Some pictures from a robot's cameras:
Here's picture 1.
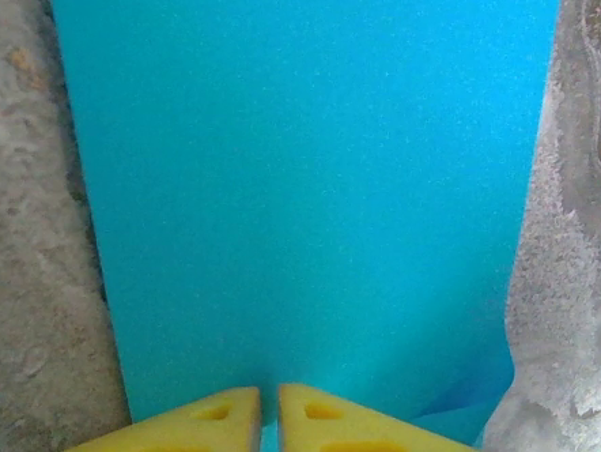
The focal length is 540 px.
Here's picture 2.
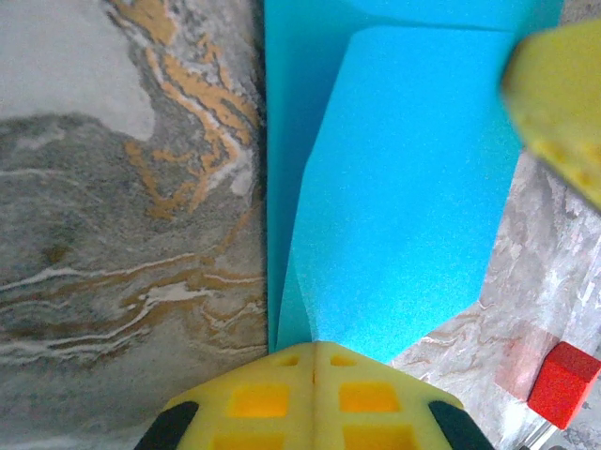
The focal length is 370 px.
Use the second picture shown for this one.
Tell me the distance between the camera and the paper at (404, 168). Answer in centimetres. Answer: 8.6 cm
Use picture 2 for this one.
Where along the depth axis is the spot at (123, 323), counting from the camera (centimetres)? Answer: 5.9 cm
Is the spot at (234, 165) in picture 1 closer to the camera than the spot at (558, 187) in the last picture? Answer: Yes
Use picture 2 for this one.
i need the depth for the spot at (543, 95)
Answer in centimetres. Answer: 8.8 cm
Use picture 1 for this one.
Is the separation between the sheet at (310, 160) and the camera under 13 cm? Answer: Yes
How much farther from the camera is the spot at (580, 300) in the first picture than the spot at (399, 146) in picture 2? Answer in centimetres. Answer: 9.2 cm
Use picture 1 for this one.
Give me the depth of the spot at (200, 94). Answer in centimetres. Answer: 6.4 cm
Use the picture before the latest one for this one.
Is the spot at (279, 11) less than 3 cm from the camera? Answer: No
